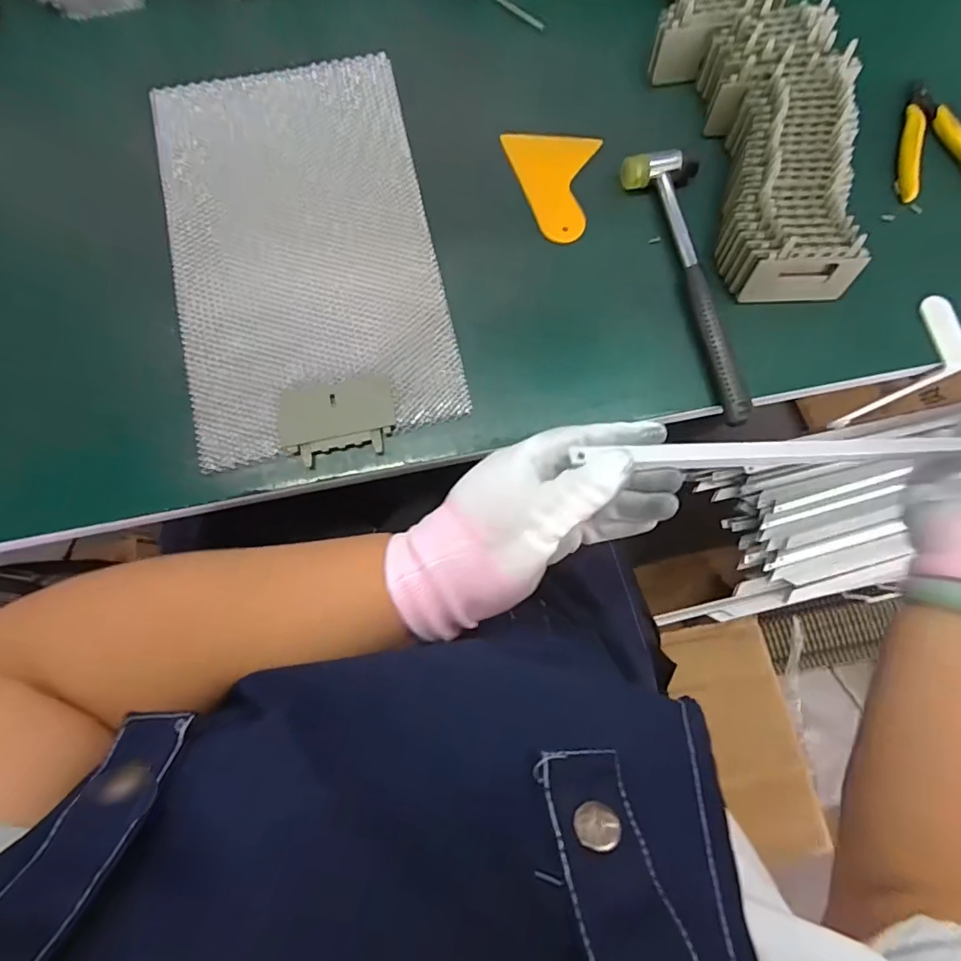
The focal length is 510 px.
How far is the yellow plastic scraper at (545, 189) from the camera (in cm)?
43.3
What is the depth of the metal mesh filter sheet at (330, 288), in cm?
41.6
